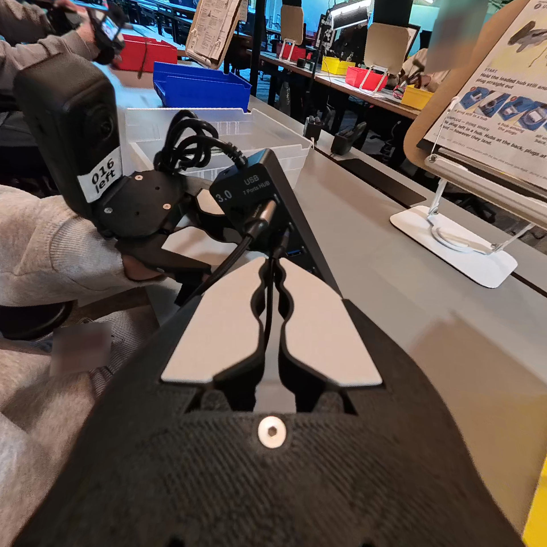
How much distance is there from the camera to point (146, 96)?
834 millimetres

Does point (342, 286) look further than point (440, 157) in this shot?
No

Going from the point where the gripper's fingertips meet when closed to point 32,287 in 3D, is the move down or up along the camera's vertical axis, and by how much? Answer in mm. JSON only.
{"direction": "down", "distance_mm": 21}

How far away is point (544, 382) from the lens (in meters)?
0.290

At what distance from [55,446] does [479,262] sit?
64.8 cm

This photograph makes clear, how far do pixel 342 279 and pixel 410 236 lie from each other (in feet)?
0.723

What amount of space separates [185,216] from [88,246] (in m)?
0.104

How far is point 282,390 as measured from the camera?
0.235 metres

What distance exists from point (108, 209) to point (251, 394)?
203mm

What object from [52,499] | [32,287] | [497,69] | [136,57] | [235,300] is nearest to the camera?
[52,499]

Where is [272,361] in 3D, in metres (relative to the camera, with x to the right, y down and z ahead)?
(-0.001, 0.098, 0.253)

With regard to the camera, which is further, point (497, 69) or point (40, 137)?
point (497, 69)

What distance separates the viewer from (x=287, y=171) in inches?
18.37

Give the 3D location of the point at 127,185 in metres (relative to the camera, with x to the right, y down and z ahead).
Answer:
(-0.120, -0.072, 0.188)

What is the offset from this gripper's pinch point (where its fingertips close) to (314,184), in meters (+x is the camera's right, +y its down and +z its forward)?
(0.100, -0.209, 0.412)

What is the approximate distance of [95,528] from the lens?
0.038 meters

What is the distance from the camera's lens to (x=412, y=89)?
1.610 m

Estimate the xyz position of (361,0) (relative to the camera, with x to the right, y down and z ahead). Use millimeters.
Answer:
(612, -1900, 1599)

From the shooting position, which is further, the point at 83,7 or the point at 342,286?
the point at 83,7

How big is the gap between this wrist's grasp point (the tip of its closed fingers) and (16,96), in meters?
0.151

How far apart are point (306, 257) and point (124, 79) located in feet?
4.128

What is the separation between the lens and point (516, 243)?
20.70 inches

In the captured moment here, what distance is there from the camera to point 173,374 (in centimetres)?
6.6

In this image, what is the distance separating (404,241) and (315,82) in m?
2.368

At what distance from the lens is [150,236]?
173 millimetres

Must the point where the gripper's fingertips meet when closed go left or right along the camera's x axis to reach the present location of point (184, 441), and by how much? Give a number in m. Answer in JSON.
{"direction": "left", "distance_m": 0.019}

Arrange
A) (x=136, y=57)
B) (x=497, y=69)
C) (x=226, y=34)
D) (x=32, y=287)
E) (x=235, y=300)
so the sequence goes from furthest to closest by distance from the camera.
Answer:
(x=136, y=57) > (x=226, y=34) > (x=497, y=69) > (x=32, y=287) > (x=235, y=300)
